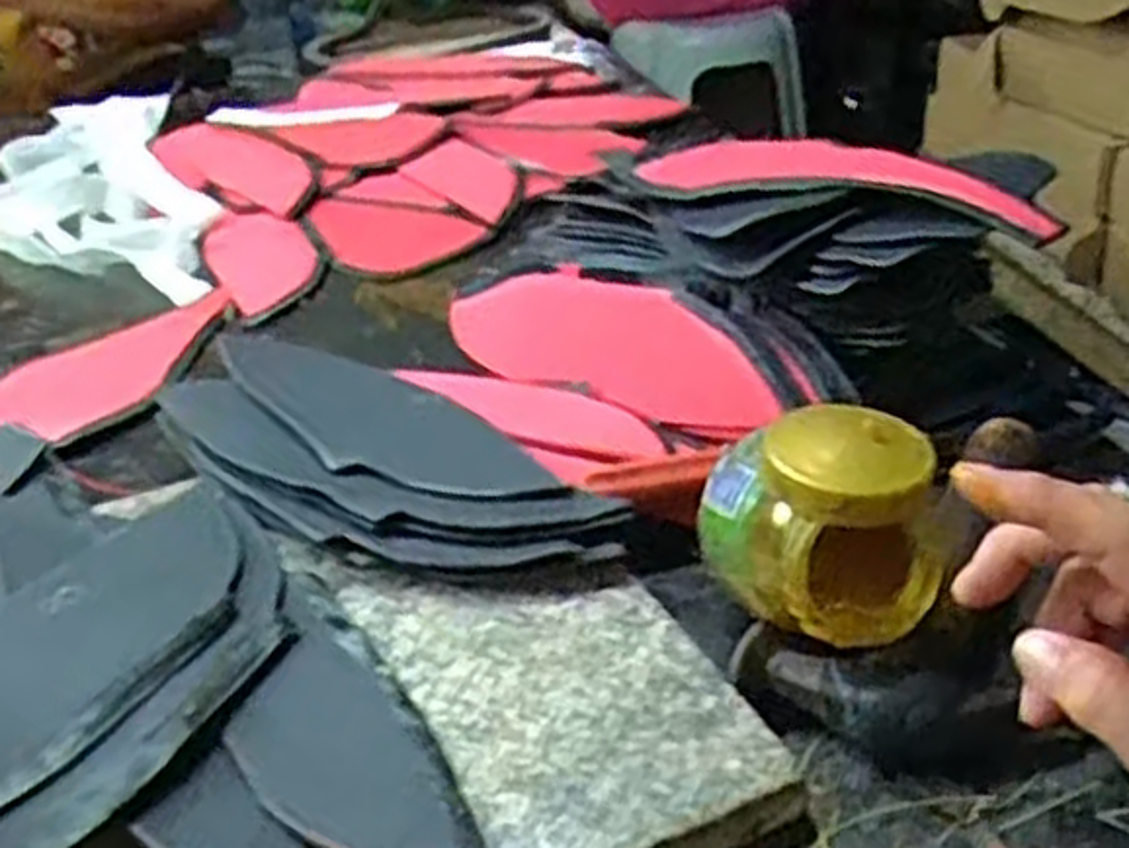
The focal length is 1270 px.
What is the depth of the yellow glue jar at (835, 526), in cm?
42.3
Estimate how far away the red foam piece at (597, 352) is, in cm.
60.9
